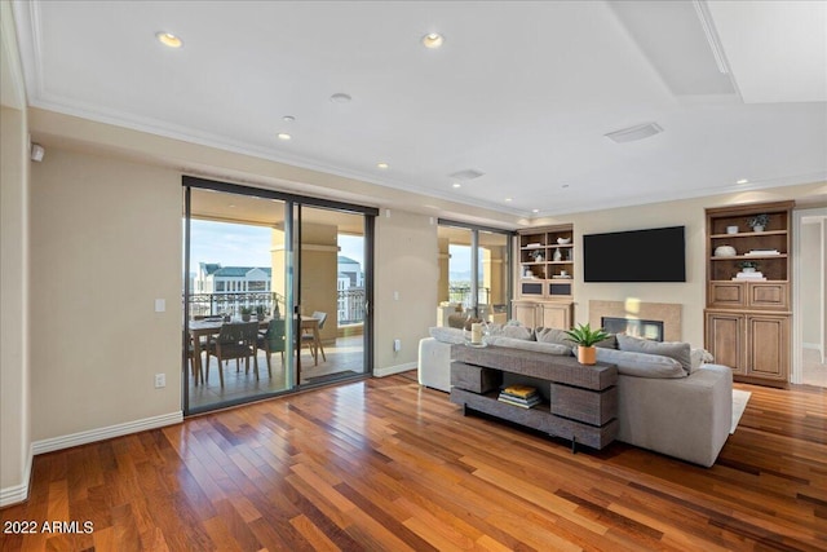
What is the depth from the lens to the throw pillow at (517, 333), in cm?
394.5
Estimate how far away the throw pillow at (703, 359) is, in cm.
333.2
